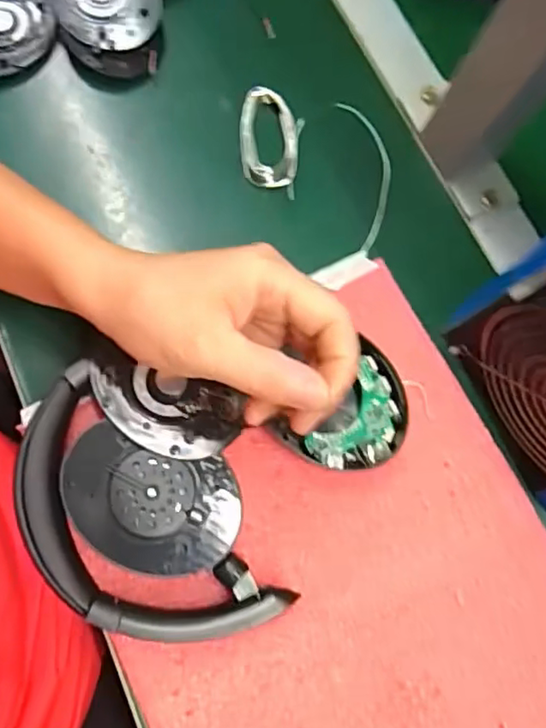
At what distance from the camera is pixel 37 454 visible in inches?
11.66

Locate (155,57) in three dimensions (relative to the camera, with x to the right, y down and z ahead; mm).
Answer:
(-82, -207, 386)

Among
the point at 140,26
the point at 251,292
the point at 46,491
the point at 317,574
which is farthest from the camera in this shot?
the point at 140,26

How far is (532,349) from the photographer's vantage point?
12.34 inches

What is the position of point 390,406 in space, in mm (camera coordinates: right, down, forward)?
(60, 21, 335)

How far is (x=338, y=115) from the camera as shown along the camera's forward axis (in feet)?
1.316

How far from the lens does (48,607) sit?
401mm

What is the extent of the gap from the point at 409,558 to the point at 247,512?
0.090 meters

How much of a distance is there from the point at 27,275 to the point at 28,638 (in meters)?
0.244

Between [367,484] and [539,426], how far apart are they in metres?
0.097

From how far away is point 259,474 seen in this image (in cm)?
33.2

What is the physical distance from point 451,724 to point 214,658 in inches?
4.83

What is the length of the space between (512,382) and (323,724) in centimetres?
19.9

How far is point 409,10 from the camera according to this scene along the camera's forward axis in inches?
19.97

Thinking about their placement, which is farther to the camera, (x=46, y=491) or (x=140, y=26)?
(x=140, y=26)

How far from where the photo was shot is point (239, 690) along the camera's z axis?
12.11 inches

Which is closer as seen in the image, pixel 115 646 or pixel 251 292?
pixel 251 292

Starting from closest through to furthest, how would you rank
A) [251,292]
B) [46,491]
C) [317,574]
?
[251,292] < [46,491] < [317,574]

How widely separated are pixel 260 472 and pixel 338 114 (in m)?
0.242

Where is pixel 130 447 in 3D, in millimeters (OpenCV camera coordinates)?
(-74, 40, 297)

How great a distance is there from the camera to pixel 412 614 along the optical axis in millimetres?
329

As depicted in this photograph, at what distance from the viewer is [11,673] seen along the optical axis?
1.180ft
